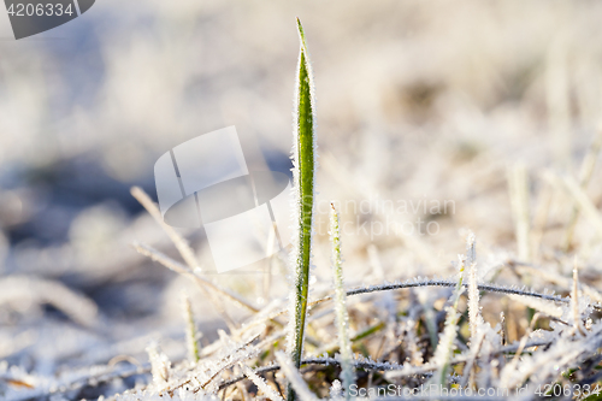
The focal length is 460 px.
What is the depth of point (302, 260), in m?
0.096
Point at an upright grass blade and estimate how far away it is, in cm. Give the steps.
Position in the image: (342, 305)
Edge pixels: (332, 206), (349, 399)
Apparent size = sqrt((349 - 332)**2 + (399 - 206)**2) = 194 px
Real size ~ 3.8 cm
Distance = focal length * real size / apparent size = 460 * 3.8 / 194 = 9.0 cm
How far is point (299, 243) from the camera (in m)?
0.094
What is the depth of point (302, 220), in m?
0.093
